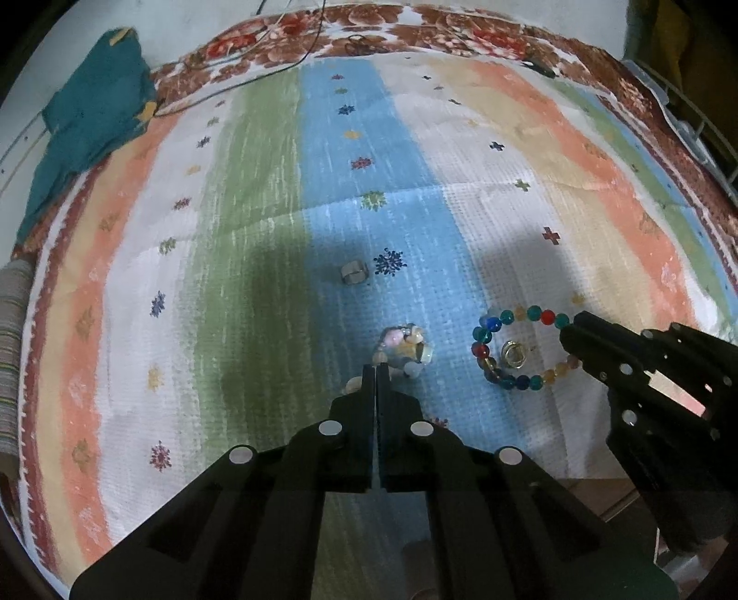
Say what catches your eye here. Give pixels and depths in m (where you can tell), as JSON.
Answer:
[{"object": "pastel bracelet", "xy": [406, 344]}, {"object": "crumpled teal cloth", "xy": [88, 125]}, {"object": "striped woven cloth", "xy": [258, 194], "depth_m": 0.229}]

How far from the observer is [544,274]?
0.622ft

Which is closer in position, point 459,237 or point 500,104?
point 459,237

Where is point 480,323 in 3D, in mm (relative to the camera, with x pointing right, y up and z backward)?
(70, -12, -178)

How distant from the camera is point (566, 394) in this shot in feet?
0.508

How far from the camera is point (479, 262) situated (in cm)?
19.4

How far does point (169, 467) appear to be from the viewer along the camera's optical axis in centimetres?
13.1

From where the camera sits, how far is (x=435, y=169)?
0.234 metres

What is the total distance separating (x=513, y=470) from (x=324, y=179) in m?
0.246

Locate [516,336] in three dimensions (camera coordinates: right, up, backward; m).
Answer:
(0.096, -0.022, -0.173)

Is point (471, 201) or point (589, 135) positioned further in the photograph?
point (589, 135)

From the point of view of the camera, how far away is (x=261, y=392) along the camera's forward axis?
0.518ft

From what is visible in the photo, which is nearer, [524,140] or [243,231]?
[243,231]

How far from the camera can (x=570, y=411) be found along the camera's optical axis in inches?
5.90

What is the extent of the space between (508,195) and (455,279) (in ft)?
0.354

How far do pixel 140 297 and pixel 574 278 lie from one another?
365mm

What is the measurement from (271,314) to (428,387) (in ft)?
0.366

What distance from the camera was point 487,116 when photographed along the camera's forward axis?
28.4 cm
